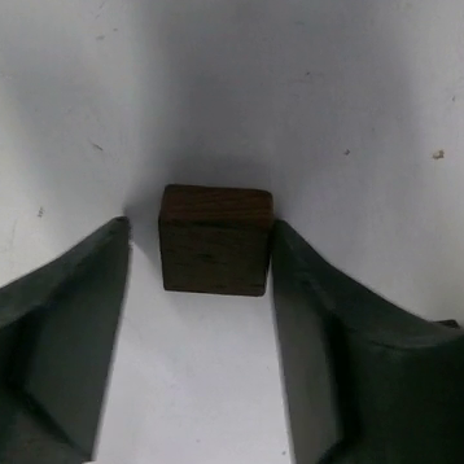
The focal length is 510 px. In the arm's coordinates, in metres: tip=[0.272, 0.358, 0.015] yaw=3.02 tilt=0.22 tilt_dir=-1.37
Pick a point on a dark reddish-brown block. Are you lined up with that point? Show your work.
Dark reddish-brown block: pixel (213, 227)
Where the gripper would land: (198, 229)
Error right in the picture ≈ 0.006 m
Error up in the picture ≈ 0.011 m
Picture right, in the arm's axes = (cos(yaw), sin(yaw)) = (cos(3.02), sin(3.02)) = (-0.993, 0.121)
Picture up, in the arm's axes = (-sin(yaw), cos(yaw)) = (-0.121, -0.993)
Move = error right × picture right + error up × picture up = 0.006 × (-0.993, 0.121) + 0.011 × (-0.121, -0.993) = (-0.007, -0.010) m
New position = tip + move = (0.272, 0.358) + (-0.007, -0.010) = (0.265, 0.348) m
Length of the move = √((-0.007)² + (-0.010)²) = 0.012 m
Lined up (within 0.02 m)? 0.012 < 0.02, so yes
